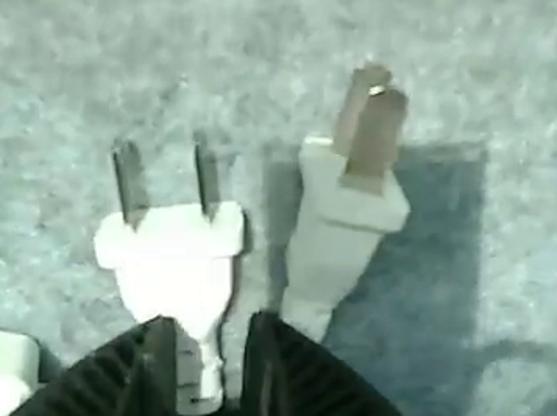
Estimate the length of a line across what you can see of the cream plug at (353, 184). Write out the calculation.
True size ≈ 4.4 cm
Opposite edges: (338, 305), (370, 62)
Apparent size = √((370 - 338)² + (305 - 62)²) = 245 px
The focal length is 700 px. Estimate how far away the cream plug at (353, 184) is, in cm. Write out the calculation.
Depth = focal length · true size / apparent size = 700 · 4.4 / 245 = 12.6 cm
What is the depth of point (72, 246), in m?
0.13
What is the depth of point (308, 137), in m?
0.12
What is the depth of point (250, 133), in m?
0.12
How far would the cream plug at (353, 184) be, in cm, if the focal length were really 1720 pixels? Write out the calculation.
Depth = focal length · true size / apparent size = 1720 · 4.4 / 245 = 30.9 cm
